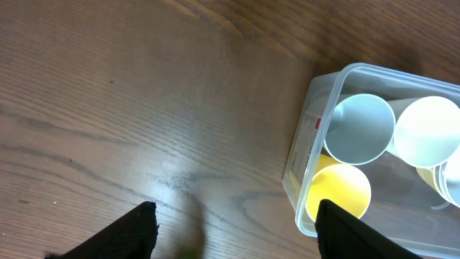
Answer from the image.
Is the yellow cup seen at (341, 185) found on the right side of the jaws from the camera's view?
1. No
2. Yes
2.

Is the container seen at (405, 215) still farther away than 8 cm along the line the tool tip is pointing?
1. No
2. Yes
2.

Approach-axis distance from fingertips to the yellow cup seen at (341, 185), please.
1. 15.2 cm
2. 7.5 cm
1.

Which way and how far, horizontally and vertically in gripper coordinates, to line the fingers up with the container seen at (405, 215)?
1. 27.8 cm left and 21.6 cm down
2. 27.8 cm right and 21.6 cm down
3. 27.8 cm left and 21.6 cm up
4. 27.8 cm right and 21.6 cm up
2.

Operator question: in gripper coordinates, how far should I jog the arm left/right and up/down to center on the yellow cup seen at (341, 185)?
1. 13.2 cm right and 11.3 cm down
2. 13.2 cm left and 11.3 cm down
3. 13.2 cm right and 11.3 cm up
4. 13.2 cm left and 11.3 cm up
1.

